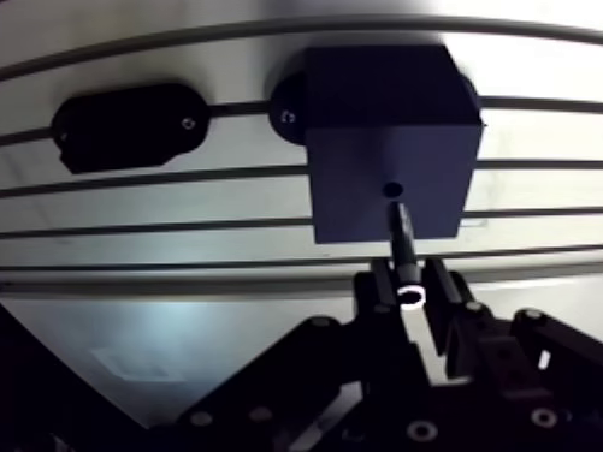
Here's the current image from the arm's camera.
> How far from the camera would you say the spot at (354, 257) is? Answer in a sentence.
It's 36.6 centimeters away.
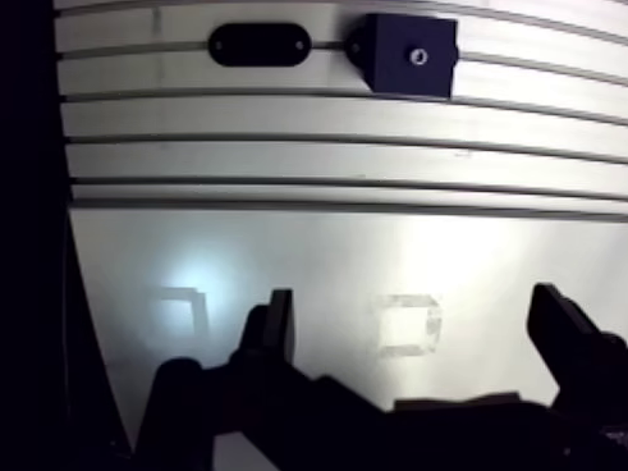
> How far from the camera would you say the dark blue block seen at (408, 55) is? Answer in a sentence.
It's 41.2 centimeters away.
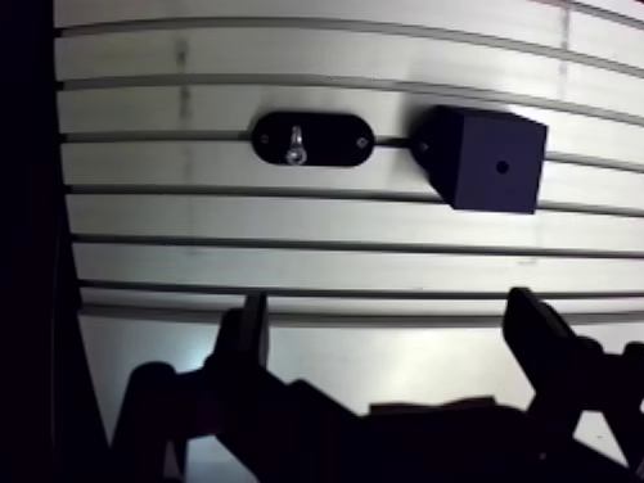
> How far from the camera would you say the dark blue block seen at (482, 161) is? Answer in a sentence.
It's 36.4 centimeters away.
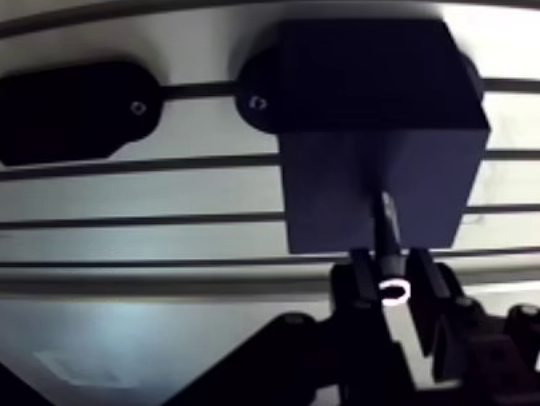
> How far from the camera would you say the dark block seen at (376, 122) is? Answer in a sentence.
It's 16.7 centimeters away.
